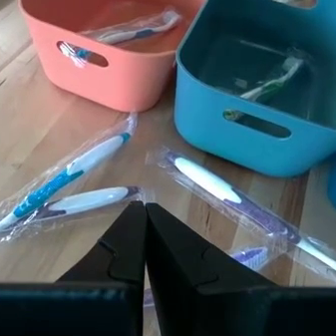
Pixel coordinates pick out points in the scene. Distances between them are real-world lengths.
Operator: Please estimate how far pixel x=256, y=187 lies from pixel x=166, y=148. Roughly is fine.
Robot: 3 inches
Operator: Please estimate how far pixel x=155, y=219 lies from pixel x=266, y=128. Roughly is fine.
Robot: 8 inches
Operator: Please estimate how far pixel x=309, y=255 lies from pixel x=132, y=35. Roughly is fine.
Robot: 10 inches
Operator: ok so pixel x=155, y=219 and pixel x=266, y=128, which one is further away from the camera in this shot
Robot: Pixel x=266, y=128 is further.
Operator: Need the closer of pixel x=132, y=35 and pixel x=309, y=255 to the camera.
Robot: Pixel x=309, y=255 is closest.
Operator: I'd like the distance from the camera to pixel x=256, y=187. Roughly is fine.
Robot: The camera is 11 inches from pixel x=256, y=187.
